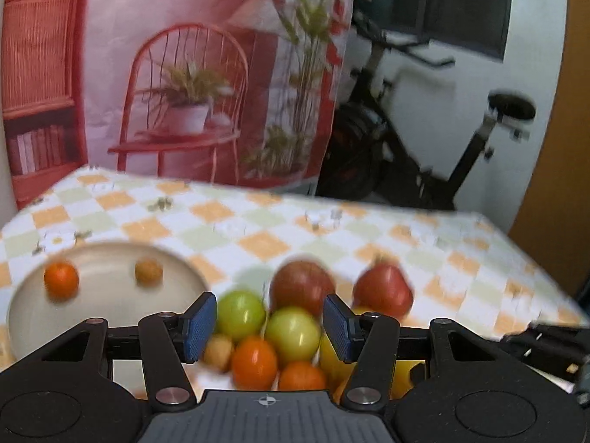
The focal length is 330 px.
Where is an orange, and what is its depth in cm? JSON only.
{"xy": [254, 362], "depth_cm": 22.8}
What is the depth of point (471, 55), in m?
1.15
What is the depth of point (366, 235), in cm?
48.8
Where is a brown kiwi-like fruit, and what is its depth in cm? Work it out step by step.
Location: (149, 273)
Opposite edges: (149, 258), (149, 288)
Size in the image = 288 − 258 = 30 px
Physical size ≈ 3.0 cm
Distance from the camera = focal length × physical size / size in the image = 330 × 3.0 / 30 = 33.0 cm
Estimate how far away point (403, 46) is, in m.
0.97
